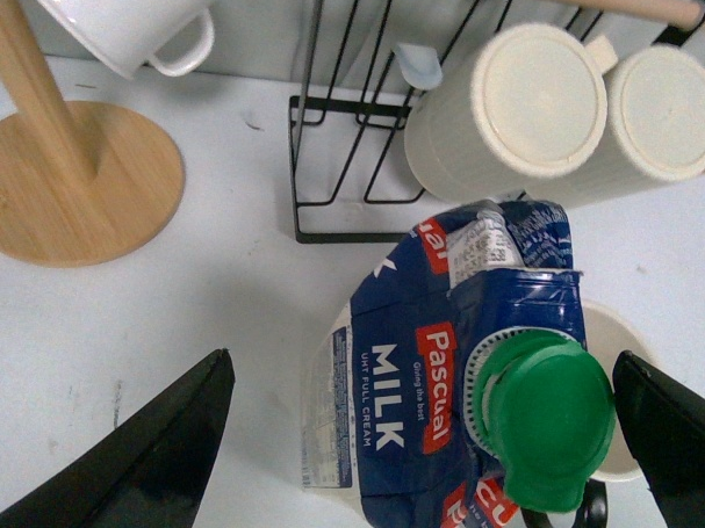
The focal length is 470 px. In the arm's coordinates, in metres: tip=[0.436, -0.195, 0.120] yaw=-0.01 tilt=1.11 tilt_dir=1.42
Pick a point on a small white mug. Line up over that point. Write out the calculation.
Small white mug: pixel (122, 11)
Going straight down, the gripper lands at: (338, 422)
Error right in the picture ≈ -0.110 m
Error up in the picture ≈ 0.159 m
Picture right, in the arm's axes = (cos(yaw), sin(yaw)) = (cos(-0.01), sin(-0.01)) = (1.000, -0.010)
Picture up, in the arm's axes = (-sin(yaw), cos(yaw)) = (0.010, 1.000)
Move = error right × picture right + error up × picture up = -0.110 × (1.000, -0.010) + 0.159 × (0.010, 1.000) = (-0.108, 0.160) m
New position = tip + move = (0.436, -0.195) + (-0.108, 0.160) = (0.328, -0.035) m
Distance to move = √((-0.108)² + 0.160²) = 0.193 m
Lined up before the move (within 0.02 m)? 0.193 ≥ 0.02, so no
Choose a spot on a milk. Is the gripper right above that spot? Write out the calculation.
Milk: pixel (395, 412)
Going straight down, the gripper lands at: (338, 422)
Error right in the picture ≈ 0.011 m
Error up in the picture ≈ -0.002 m
Picture right, in the arm's axes = (cos(yaw), sin(yaw)) = (cos(-0.01), sin(-0.01)) = (1.000, -0.010)
Picture up, in the arm's axes = (-sin(yaw), cos(yaw)) = (0.010, 1.000)
Move = error right × picture right + error up × picture up = 0.011 × (1.000, -0.010) + (-0.002) × (0.010, 1.000) = (0.011, -0.002) m
New position = tip + move = (0.436, -0.195) + (0.011, -0.002) = (0.447, -0.197) m
Distance to move = √(0.011² + (-0.002)²) = 0.011 m
Lined up (within 0.02 m)? 0.011 < 0.02, so yes
